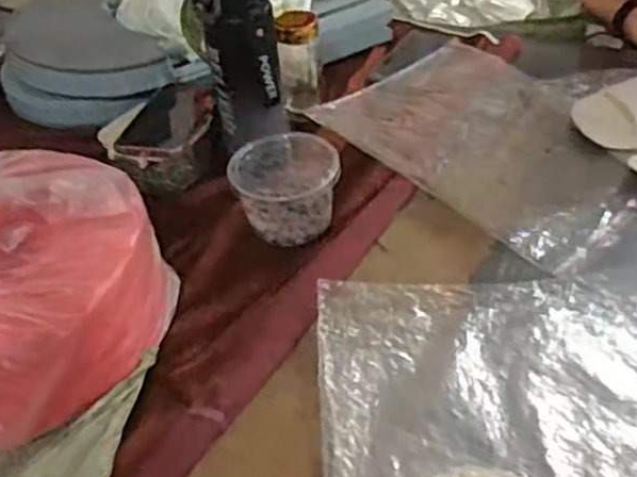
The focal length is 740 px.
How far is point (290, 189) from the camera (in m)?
0.761
